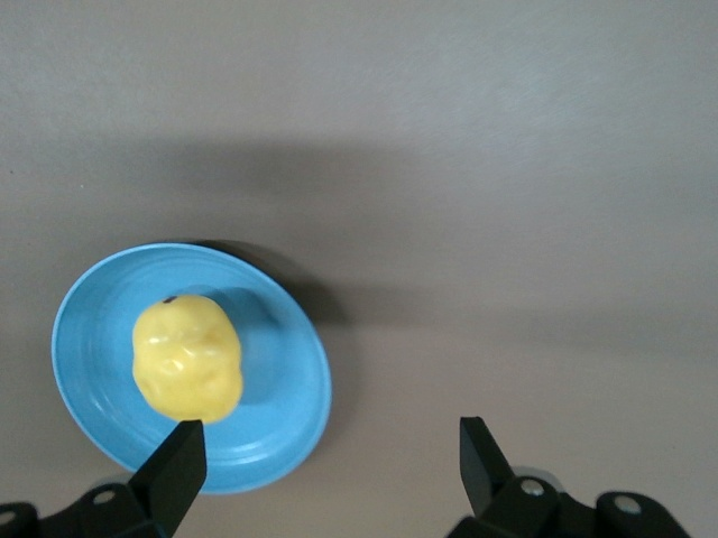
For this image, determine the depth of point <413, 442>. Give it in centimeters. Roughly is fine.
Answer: 32
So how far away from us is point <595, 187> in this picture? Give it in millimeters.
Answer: 262
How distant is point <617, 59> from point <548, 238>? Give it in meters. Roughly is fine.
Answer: 0.11
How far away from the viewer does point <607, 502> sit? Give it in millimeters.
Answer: 98
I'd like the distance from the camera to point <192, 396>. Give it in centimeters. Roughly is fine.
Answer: 27
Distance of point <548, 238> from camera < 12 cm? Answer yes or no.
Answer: No
